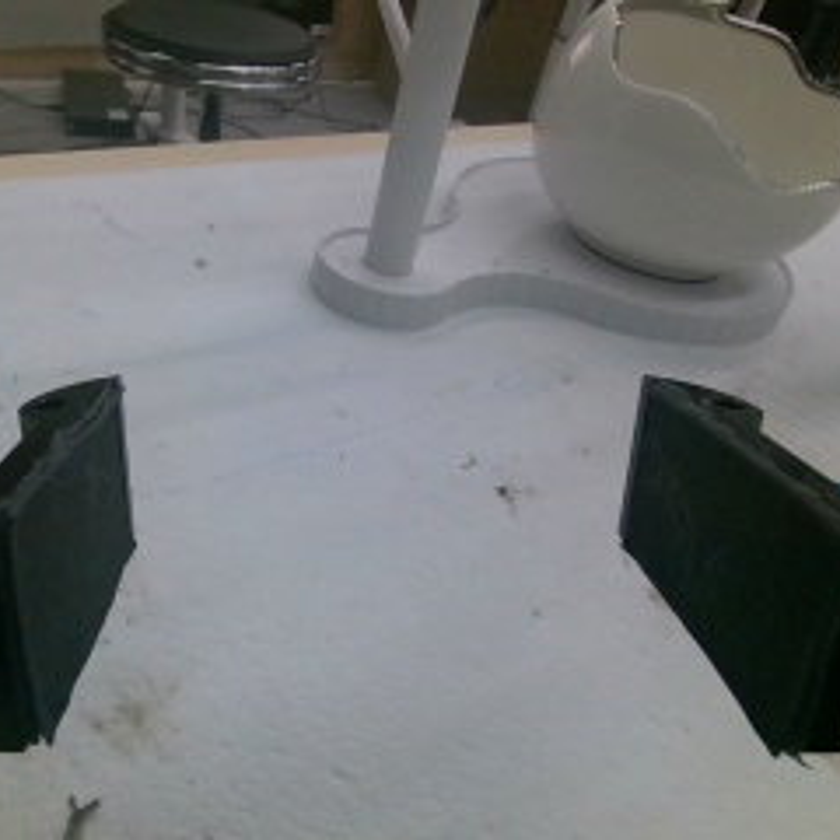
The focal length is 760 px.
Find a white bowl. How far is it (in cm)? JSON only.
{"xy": [701, 152], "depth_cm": 28.0}
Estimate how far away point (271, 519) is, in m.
0.208
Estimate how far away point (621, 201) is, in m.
0.309
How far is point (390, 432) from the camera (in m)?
0.246
